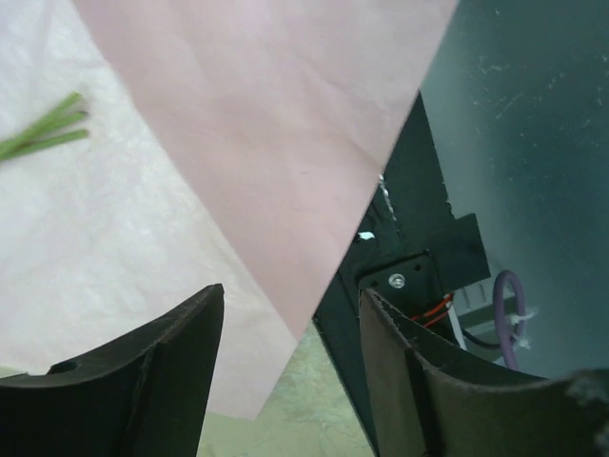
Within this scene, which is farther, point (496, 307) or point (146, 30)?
point (496, 307)

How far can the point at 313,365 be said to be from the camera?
36.5 centimetres

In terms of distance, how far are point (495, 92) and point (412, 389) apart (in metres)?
0.284

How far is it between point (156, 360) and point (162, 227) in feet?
0.824

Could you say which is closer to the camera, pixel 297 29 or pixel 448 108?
pixel 297 29

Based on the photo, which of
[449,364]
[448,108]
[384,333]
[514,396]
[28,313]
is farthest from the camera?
[28,313]

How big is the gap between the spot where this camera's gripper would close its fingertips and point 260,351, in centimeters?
23.1

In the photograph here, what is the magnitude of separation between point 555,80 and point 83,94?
1.186ft

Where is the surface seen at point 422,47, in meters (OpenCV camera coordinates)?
(0.082, -0.135, 0.270)

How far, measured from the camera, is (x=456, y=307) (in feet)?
1.144

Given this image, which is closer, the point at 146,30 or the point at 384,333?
the point at 384,333

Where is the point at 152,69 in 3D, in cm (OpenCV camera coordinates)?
(-11.7, -12.0, 27.2)

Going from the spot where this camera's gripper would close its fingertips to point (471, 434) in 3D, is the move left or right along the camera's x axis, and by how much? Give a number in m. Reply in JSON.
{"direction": "right", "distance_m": 0.031}

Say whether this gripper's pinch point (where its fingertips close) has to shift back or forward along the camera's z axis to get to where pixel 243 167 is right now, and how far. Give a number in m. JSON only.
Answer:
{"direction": "forward", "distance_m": 0.150}

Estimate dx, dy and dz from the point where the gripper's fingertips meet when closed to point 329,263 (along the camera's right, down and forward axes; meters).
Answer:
(0.025, 0.003, 0.177)

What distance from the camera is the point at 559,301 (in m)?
0.352

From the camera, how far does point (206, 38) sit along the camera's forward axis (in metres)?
0.266

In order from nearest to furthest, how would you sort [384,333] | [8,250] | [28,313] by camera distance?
[384,333] < [8,250] < [28,313]

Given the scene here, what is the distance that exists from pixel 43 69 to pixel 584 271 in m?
0.484

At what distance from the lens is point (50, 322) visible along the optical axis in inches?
13.14

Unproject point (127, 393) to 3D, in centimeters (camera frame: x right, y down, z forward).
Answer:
(-3.4, 3.0, 6.8)

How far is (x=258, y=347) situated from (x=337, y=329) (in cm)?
7.7

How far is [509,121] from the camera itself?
294 mm

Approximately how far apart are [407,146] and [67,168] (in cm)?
27.1

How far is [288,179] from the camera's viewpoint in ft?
0.986

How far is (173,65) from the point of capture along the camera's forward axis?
0.894 feet

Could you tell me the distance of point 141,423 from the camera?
2.88 inches
